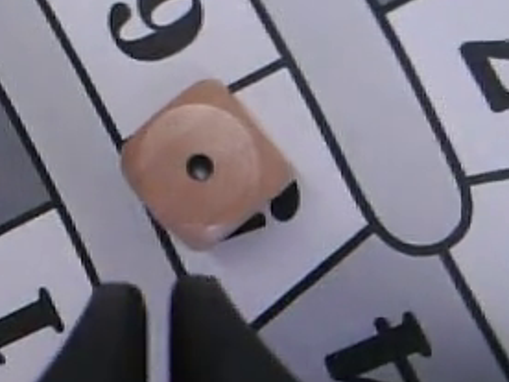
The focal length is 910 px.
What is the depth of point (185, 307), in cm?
10.6
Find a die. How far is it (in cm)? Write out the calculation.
Position in the image: (201, 163)
Edges: (159, 113), (246, 220)
Size in pixels = sqrt((246 - 159)**2 + (220 - 113)**2) = 138 px
Real size ~ 2.9 cm
Distance = focal length * real size / size in pixels = 910 * 2.9 / 138 = 19.1 cm
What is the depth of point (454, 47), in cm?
20.8
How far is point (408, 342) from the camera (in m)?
0.21
